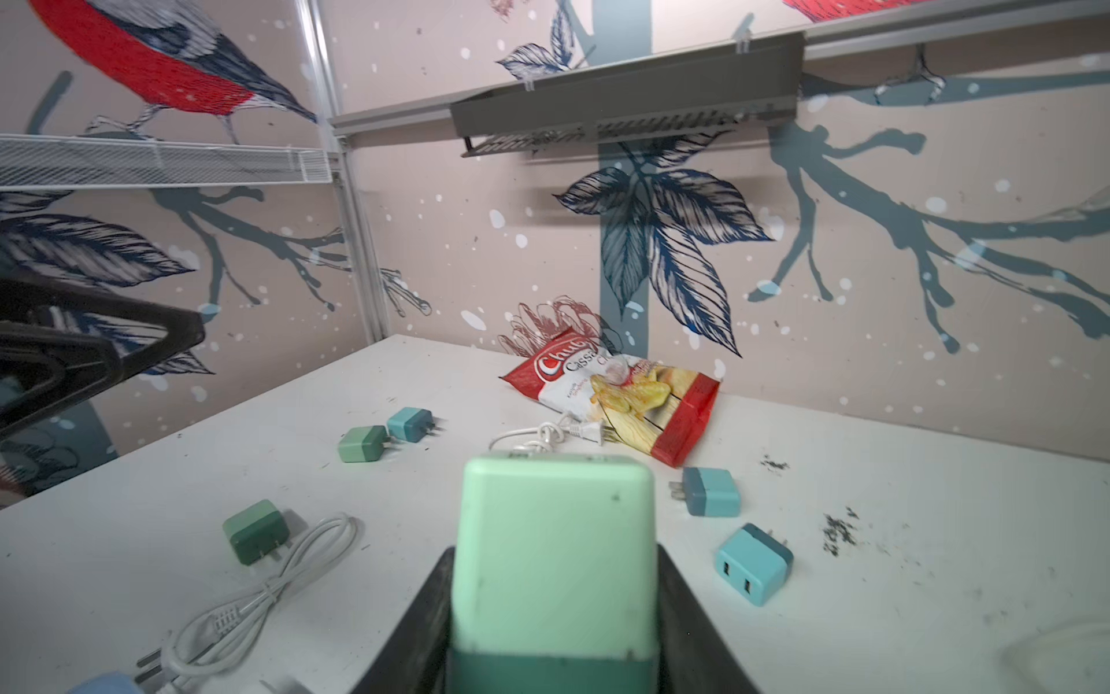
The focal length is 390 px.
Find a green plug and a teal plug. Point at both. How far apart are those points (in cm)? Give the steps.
Green plug: at (256, 531), depth ≈ 36.2 cm
Teal plug: at (753, 557), depth ≈ 30.7 cm
Offset in the image plane ≈ 43.4 cm
Depth offset = 36.2 − 30.7 = 5.5 cm
Straight-line distance = √(offset in the image plane² + depth offset²) = √(43.4² + 5.5²) = 43.7 cm
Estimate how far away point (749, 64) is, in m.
0.348
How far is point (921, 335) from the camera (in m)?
0.485
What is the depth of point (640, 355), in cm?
66.8
